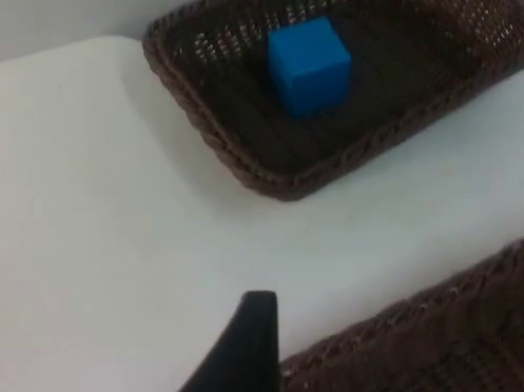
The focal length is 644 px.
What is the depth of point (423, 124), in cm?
47.4
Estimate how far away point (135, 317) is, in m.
0.44
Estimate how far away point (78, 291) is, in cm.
45.0
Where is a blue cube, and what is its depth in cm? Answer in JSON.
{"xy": [308, 67], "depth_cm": 48.4}
